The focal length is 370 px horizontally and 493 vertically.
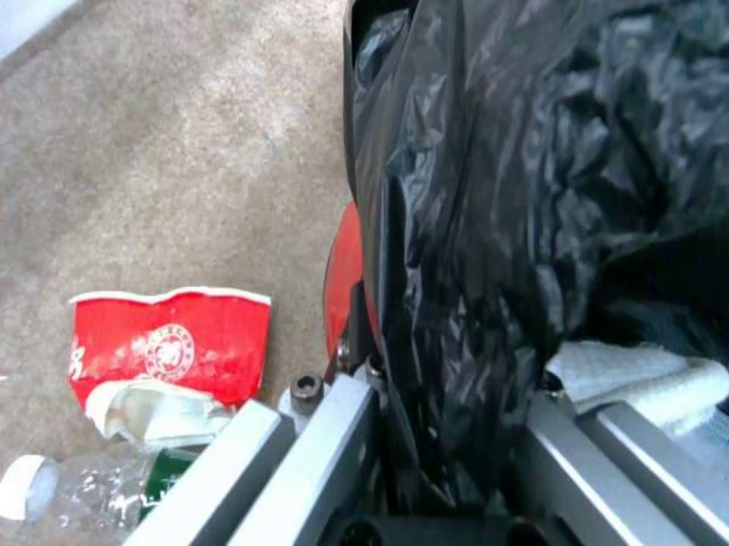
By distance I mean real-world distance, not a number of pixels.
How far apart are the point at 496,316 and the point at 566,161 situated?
0.02m

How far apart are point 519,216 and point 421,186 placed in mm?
20

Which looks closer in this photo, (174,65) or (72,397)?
(72,397)

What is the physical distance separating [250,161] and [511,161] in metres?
0.38

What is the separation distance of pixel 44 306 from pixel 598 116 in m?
0.42

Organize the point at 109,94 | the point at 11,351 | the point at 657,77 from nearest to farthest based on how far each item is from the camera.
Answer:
the point at 657,77 → the point at 11,351 → the point at 109,94

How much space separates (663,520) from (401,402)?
48 millimetres

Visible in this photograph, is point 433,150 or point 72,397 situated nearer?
point 433,150

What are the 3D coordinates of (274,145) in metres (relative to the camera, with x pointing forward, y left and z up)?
(0.420, 0.102, 0.108)

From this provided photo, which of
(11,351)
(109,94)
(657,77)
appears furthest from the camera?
(109,94)

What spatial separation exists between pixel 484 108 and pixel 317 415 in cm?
5.8

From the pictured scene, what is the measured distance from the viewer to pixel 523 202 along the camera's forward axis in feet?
0.21

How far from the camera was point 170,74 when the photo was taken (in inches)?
16.56

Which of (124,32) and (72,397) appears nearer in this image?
(72,397)

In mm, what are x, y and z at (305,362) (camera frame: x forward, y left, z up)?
(364, 57, -66)

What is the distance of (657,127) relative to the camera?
63 millimetres

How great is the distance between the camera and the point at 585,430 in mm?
82

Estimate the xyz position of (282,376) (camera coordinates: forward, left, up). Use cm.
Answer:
(35.5, 7.9, -7.5)

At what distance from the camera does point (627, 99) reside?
0.205ft

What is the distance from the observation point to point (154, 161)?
1.267ft

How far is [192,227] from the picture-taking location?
1.228 ft

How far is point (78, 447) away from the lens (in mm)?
297

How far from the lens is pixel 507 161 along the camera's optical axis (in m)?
0.07
